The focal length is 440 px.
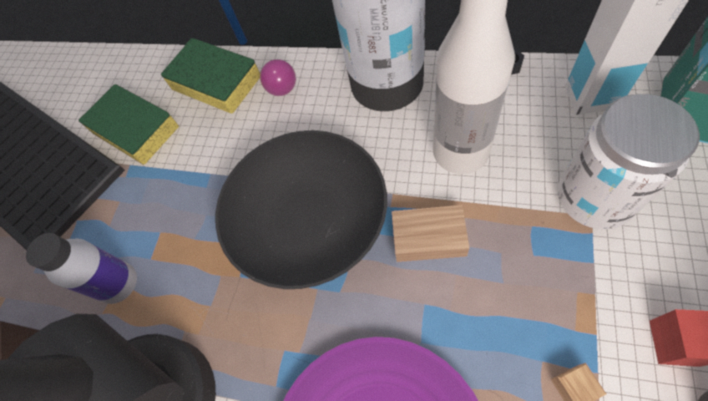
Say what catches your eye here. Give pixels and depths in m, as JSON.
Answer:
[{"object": "cube", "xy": [579, 384], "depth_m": 0.339}, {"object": "bottle", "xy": [82, 267], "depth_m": 0.386}, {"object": "sponge", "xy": [211, 75], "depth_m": 0.531}]

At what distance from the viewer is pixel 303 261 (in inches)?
17.18

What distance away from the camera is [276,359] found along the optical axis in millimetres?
402

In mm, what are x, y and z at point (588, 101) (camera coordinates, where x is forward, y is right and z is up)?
(455, 242, 102)

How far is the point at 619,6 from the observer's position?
14.43 inches

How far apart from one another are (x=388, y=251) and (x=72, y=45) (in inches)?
21.94

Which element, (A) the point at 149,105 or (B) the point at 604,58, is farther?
(A) the point at 149,105

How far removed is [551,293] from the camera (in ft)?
1.30

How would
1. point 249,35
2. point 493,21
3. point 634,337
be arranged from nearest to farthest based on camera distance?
point 493,21 < point 634,337 < point 249,35

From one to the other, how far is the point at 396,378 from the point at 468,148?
0.22 metres

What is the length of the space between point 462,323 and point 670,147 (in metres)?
0.21

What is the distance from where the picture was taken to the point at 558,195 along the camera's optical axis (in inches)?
16.91

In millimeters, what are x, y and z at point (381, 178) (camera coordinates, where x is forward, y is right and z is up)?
(421, 27, 21)

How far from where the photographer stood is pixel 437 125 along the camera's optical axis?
41.7cm

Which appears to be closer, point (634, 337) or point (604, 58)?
point (634, 337)

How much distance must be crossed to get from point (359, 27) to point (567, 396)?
14.05 inches

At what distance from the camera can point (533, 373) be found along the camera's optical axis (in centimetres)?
37.0

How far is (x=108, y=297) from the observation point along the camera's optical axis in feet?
1.42
